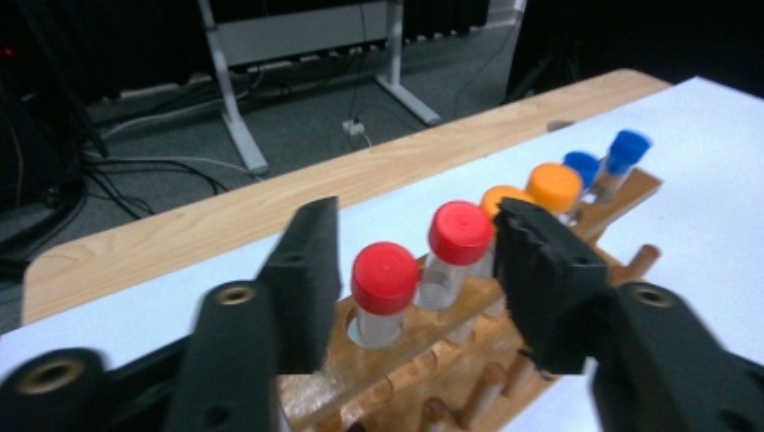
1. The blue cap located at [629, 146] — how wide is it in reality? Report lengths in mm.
15 millimeters
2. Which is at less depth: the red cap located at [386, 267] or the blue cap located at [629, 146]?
The red cap
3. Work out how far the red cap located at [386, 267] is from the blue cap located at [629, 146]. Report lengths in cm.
15.3 centimeters
